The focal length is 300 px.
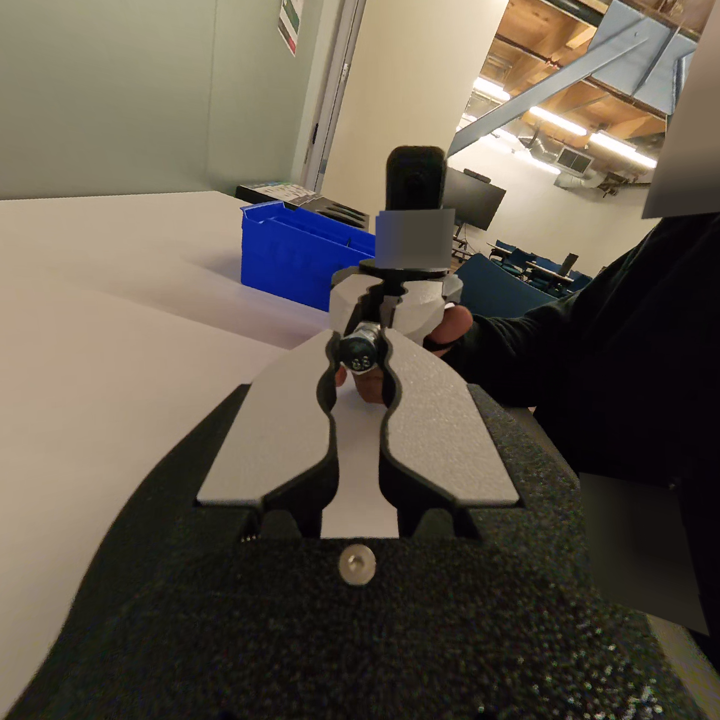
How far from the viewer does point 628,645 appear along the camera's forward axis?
1.77 inches

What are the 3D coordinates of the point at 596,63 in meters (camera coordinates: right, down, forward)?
(1.921, -2.410, 2.458)

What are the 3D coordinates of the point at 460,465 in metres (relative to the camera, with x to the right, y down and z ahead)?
(0.024, 0.025, 0.071)

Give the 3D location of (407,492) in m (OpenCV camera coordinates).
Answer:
(0.011, 0.030, 0.069)

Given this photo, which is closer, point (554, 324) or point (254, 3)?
point (554, 324)

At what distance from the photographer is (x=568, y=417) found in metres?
0.341

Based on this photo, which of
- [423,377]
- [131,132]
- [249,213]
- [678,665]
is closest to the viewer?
[423,377]

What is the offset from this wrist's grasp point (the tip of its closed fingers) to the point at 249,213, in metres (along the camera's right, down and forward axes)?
(-0.148, -0.186, 0.259)

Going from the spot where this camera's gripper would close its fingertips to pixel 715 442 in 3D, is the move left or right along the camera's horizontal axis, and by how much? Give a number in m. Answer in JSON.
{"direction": "right", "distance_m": 0.246}

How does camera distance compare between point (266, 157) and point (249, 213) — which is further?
point (266, 157)

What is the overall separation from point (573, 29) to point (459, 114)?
2871 millimetres

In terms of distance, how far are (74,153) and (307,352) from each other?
2.207ft

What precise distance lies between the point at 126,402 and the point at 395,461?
0.215 meters

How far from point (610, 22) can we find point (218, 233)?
371.4 cm

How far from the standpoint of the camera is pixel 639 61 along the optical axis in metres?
2.483

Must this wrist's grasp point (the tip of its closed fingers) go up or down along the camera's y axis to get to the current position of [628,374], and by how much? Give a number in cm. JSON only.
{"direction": "down", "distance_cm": 2.3}

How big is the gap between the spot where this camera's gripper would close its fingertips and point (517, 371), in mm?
307

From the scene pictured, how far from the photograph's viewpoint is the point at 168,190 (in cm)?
74.9

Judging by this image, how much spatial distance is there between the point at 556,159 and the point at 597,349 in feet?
21.058

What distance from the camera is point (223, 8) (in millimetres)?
740

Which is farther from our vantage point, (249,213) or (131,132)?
(131,132)

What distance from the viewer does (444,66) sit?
7.131 ft

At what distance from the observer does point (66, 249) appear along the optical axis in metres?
0.354

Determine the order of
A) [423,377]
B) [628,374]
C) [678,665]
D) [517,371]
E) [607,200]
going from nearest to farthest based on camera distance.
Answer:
1. [423,377]
2. [678,665]
3. [628,374]
4. [517,371]
5. [607,200]

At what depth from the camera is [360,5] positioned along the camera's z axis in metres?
2.131

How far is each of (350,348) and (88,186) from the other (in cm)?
69.5

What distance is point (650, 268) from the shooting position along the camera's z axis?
0.290 meters
